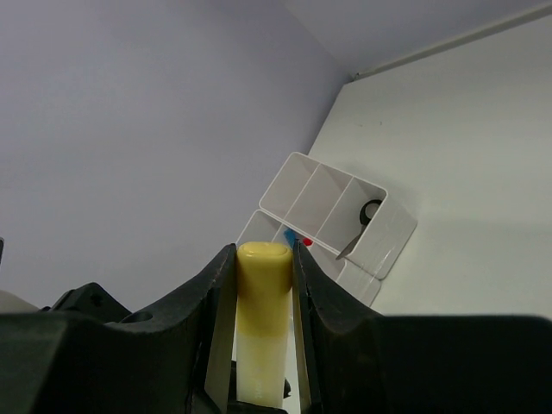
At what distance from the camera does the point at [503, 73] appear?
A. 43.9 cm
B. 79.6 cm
A. 43.9 cm

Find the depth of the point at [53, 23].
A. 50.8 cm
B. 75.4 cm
A. 50.8 cm

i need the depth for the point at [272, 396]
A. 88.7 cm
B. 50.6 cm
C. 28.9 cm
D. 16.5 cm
D. 16.5 cm

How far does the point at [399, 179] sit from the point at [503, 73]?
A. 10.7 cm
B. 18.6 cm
B. 18.6 cm

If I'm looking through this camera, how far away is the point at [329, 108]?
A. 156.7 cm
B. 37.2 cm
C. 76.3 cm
C. 76.3 cm

